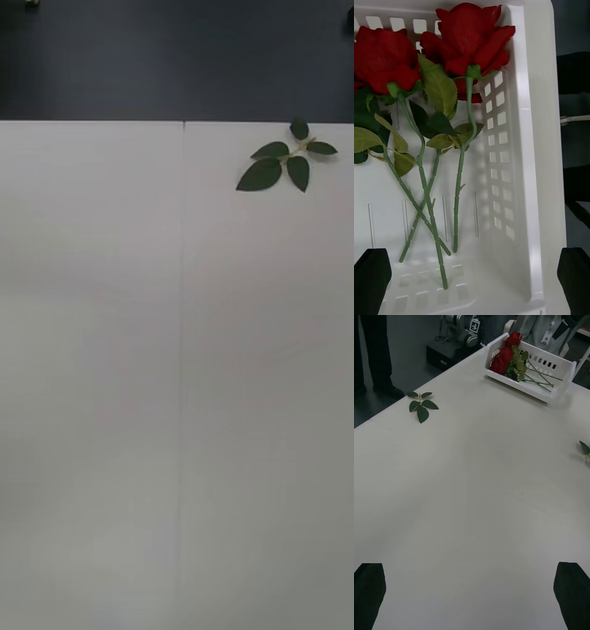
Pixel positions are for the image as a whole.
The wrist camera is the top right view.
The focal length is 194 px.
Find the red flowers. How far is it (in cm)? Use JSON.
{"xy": [459, 45], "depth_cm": 19.3}
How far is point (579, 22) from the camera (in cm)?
103.0
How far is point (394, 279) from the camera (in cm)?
26.9
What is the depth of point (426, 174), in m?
0.29
